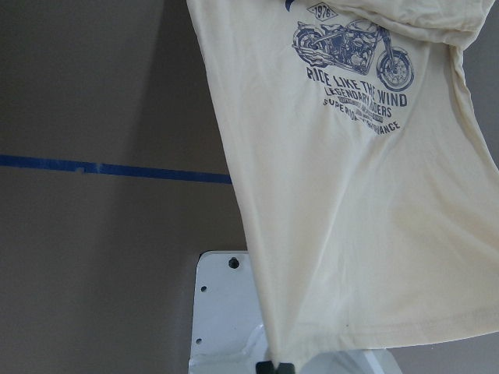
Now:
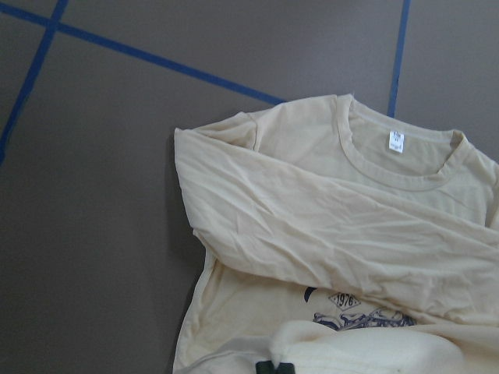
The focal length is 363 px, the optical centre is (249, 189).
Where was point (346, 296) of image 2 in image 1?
[323, 8]
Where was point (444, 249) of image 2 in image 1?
out of view
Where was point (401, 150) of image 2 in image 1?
out of view
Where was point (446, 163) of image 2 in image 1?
out of view
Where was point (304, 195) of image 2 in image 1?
out of view
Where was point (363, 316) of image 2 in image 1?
[341, 27]
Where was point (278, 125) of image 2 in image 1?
out of view
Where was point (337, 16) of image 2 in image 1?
out of view
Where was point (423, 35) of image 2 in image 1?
out of view
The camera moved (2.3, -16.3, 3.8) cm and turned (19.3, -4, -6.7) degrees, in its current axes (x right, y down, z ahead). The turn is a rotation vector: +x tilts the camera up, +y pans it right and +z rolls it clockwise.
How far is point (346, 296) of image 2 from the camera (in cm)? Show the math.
Same point in image 1: (323, 8)
Lens distortion: small
With the camera's turn undone = (323, 8) rotated by (-19.3, 4, 6.7) degrees = (354, 151)
Parallax in y = 151 - 296 = -145 px
Pixels from centre = 151 - 189 = -38 px
Depth = (focal length * move down - pixels from centre * move ahead) / parallax = (363 * (-16.3) - (-38) * 3.8) / (-145) = (-5916.9 - (-144.4)) / (-145) = -5772.5 / (-145) = 39.8 cm
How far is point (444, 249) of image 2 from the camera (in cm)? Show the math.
Same point in image 1: out of view, so can't triangulate
Depth ≈ 43.9 cm
